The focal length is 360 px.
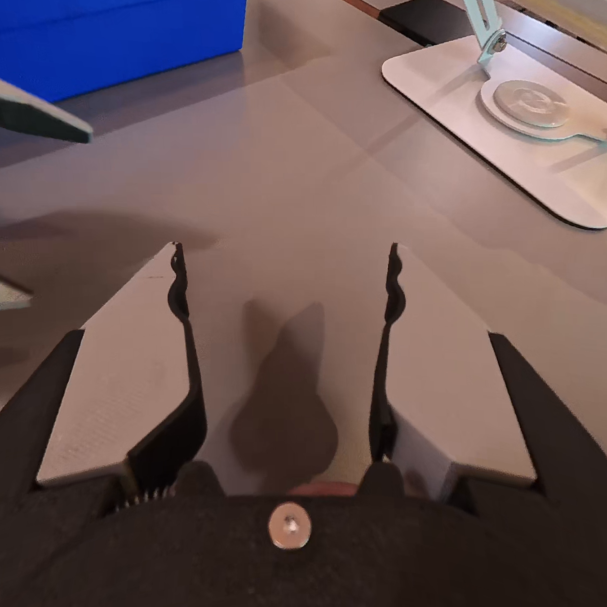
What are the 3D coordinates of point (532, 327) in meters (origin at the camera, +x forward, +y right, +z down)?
(0.208, 0.126, 0.012)

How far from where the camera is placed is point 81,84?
0.793 ft

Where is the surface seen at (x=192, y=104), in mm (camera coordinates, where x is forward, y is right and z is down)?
(260, -85, -152)

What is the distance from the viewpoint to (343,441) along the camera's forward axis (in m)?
0.165

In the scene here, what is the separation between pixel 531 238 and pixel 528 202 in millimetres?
35

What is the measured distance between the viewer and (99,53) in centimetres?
23.1

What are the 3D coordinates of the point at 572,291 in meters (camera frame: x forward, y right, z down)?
(0.223, 0.159, -0.009)

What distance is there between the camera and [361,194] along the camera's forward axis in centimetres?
23.9

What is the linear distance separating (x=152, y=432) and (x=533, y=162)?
316 millimetres

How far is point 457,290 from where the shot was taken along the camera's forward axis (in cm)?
21.2

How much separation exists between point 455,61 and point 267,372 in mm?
348

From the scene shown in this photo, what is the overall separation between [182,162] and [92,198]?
60mm

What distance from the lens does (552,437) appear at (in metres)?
0.070

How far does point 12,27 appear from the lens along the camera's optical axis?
0.190 metres

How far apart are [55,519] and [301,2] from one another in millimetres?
471

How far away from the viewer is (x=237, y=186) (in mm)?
228

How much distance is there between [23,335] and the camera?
0.542ft
